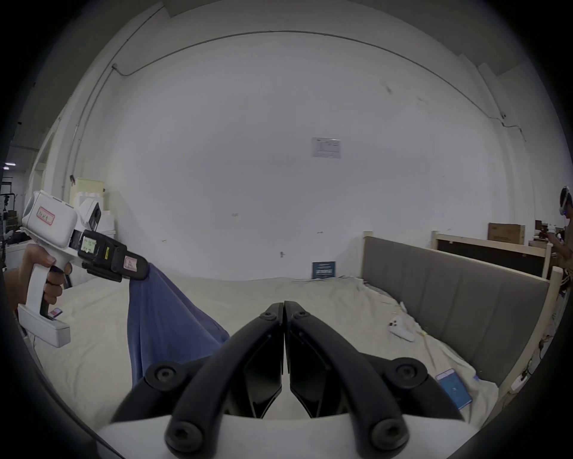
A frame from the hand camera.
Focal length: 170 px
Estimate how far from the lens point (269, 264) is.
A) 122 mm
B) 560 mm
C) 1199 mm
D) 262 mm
C) 1199 mm

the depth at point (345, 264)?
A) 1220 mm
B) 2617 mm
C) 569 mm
A) 1220 mm

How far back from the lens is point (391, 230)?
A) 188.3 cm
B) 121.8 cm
B) 121.8 cm

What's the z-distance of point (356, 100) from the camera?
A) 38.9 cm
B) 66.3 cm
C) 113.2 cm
C) 113.2 cm

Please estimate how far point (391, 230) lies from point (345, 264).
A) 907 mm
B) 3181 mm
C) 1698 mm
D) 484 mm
D) 484 mm

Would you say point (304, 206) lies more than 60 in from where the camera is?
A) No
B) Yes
A) No

